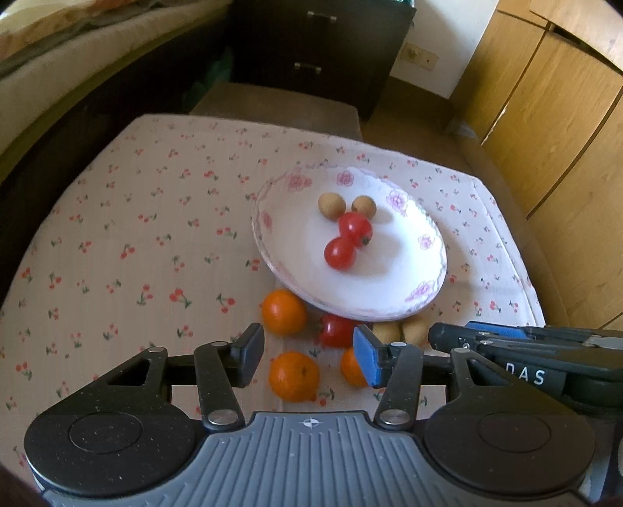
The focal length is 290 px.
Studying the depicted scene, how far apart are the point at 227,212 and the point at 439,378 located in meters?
0.241

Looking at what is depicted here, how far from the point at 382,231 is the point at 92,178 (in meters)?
0.332

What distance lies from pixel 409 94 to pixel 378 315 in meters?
1.369

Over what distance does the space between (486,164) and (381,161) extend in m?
0.833

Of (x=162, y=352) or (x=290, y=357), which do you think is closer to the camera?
(x=162, y=352)

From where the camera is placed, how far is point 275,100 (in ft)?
1.464

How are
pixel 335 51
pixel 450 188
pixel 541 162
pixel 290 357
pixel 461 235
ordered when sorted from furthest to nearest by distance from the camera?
pixel 335 51 → pixel 541 162 → pixel 450 188 → pixel 461 235 → pixel 290 357

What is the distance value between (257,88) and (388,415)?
55.4cm

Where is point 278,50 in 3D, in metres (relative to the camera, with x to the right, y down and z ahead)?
(-0.105, -0.704, 0.768)

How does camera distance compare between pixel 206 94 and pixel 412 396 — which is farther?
pixel 206 94

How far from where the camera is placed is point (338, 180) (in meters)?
0.309

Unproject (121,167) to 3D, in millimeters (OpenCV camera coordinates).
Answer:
(-219, -112, 273)

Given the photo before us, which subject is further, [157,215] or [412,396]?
[157,215]

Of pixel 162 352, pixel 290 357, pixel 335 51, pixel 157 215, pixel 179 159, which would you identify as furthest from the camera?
pixel 335 51

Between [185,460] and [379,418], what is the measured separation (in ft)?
0.144

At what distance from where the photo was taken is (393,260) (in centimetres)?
27.8

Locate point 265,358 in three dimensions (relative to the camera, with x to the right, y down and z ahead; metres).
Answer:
(-0.033, 0.068, 0.204)

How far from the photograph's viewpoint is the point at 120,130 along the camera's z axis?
0.335 metres

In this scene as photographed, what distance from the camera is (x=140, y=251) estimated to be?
0.731 ft

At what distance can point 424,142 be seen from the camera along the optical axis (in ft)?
3.439

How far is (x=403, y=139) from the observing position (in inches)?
39.88

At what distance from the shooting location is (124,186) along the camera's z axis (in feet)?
0.846

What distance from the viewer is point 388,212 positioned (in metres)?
0.309
